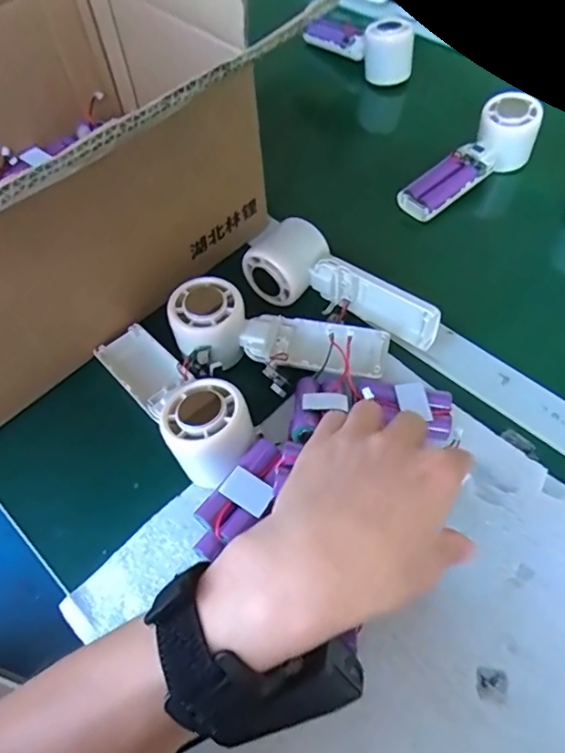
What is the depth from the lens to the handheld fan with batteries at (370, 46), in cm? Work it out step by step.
Edge pixels: (303, 39), (414, 39)
Actual size parallel to the image plane ≈ 13.9 cm
Apparent size = 414 - 303 = 111 px
Focal length ≈ 540 px
Distance from the camera = focal length × actual size / apparent size = 540 × 13.9 / 111 = 67.6 cm
